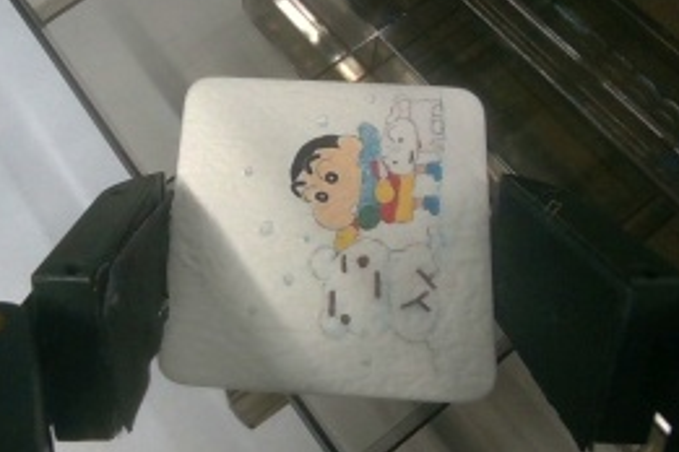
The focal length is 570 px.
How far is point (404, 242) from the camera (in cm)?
8.6
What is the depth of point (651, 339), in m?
0.065
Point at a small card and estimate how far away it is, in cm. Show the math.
Pixel: (331, 258)
Endpoints: (171, 230), (488, 246)
Span in pixels = √((488 − 171)² + (246 − 230)²) = 317 px
True span ≈ 4.9 cm
Depth = focal length × true span ÷ span in pixels = 570 × 4.9 ÷ 317 = 8.8 cm
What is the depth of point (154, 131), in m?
0.226
